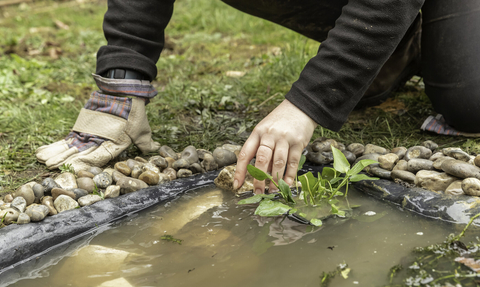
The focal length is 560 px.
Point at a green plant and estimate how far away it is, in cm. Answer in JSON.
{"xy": [311, 191], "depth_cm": 84.7}
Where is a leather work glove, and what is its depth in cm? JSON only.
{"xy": [105, 126], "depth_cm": 101.8}
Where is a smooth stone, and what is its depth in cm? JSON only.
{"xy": [433, 180], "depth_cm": 88.1}
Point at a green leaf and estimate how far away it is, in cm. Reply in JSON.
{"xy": [255, 198], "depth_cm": 85.2}
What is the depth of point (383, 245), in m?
0.751
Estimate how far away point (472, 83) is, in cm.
103.6
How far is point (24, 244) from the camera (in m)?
0.785
